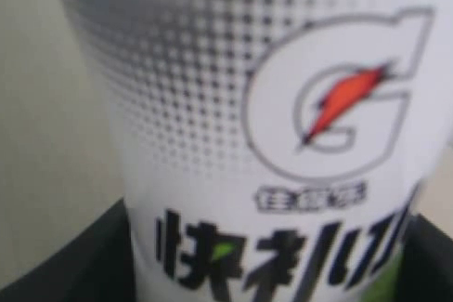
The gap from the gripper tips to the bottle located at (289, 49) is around 0.08 metres.
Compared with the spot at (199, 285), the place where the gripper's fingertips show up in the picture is higher.
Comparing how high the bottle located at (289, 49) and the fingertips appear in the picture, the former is higher.
